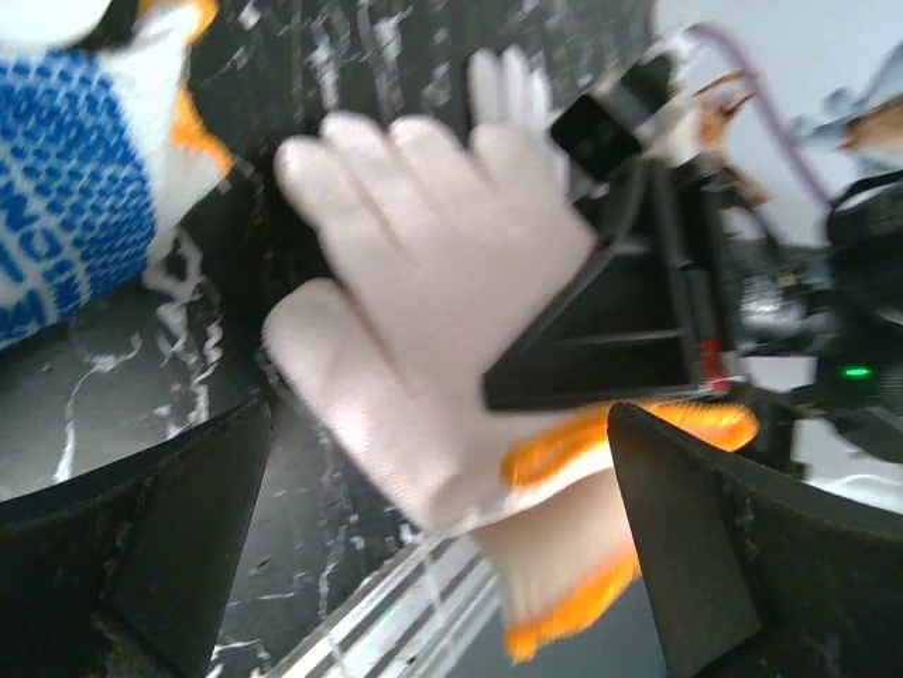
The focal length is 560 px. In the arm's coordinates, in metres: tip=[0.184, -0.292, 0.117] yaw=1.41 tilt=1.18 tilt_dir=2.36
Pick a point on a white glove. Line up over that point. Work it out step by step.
White glove: pixel (107, 154)
Going straight down, the gripper lands at: (219, 390)
Gap right in the image ≈ -0.060 m
Gap up in the image ≈ 0.064 m
Image right, in the arm's axes = (cos(yaw), sin(yaw)) = (cos(1.41), sin(1.41)) = (0.160, 0.987)
Image up, in the arm's axes = (-sin(yaw), cos(yaw)) = (-0.987, 0.160)
Move = gap right × image right + gap up × image up = -0.060 × (0.160, 0.987) + 0.064 × (-0.987, 0.160) = (-0.073, -0.049) m
Target = tip + move = (0.184, -0.292) + (-0.073, -0.049) = (0.111, -0.341) m
Distance to move = √((-0.073)² + (-0.049)²) = 0.088 m
Lined up before moving (within 0.02 m)? 0.088 ≥ 0.02, so no
